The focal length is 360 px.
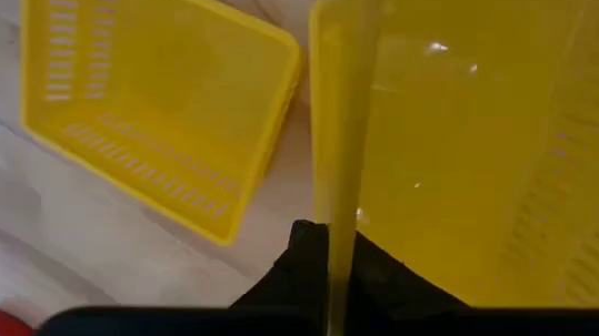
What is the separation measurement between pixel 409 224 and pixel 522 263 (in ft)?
0.22

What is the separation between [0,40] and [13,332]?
1.058 ft

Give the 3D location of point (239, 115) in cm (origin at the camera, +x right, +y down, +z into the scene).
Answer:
(-3.9, -3.4, 23.4)

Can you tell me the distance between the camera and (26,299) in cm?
39.1

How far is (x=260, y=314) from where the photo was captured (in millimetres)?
34

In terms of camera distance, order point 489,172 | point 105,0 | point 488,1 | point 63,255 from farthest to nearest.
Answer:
point 63,255 → point 105,0 → point 489,172 → point 488,1

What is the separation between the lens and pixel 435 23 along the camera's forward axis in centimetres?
18.1

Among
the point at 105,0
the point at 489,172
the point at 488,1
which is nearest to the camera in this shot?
the point at 488,1

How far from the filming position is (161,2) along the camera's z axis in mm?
229

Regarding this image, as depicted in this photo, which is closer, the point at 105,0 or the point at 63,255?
the point at 105,0

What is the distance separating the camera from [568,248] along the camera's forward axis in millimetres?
186

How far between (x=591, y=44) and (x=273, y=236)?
0.677ft

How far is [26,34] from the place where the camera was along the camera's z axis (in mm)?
199

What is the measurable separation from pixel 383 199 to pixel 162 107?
0.532 ft

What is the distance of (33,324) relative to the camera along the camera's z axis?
40.2 cm

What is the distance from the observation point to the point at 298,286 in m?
0.06

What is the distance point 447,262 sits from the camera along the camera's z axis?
0.730ft

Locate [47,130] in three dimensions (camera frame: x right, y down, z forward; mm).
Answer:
(-156, -23, 222)

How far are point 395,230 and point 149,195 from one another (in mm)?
149

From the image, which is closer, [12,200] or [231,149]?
[231,149]

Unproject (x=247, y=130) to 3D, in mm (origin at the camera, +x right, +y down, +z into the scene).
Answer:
(-34, -24, 235)

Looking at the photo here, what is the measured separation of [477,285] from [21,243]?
41.8 centimetres
